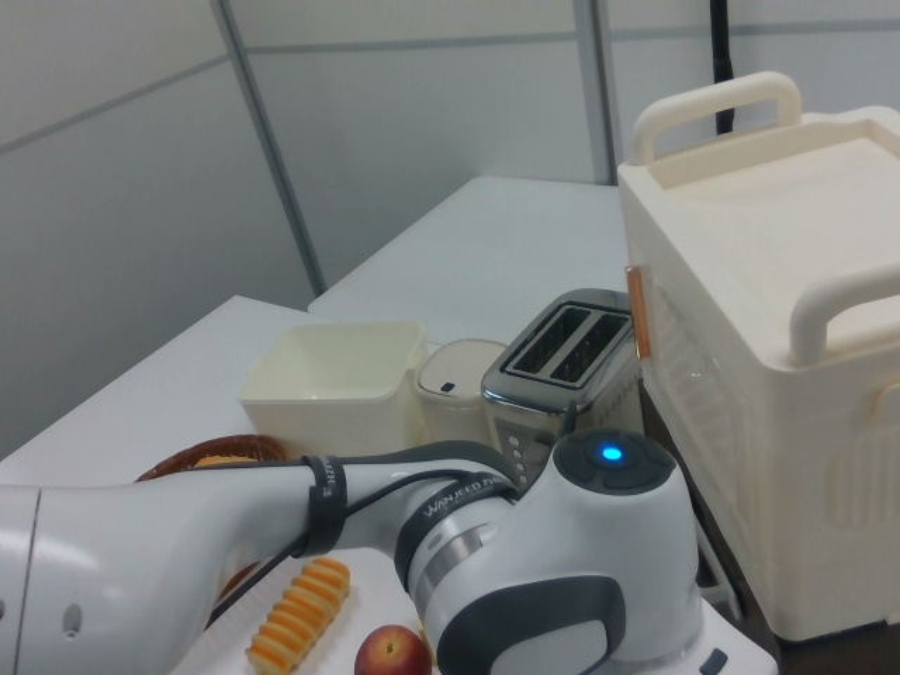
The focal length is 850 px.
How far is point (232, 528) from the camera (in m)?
0.474
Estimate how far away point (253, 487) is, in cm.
50.5
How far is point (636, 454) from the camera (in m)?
0.498
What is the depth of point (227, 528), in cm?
46.8
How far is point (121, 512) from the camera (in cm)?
41.8
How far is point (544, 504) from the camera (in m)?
0.490
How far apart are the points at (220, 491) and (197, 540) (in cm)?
5.0
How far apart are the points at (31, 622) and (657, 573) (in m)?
0.326
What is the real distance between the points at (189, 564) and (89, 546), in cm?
4.9
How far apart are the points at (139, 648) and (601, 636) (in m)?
0.248
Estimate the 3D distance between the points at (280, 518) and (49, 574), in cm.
16.2
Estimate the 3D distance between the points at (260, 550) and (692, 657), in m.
0.278
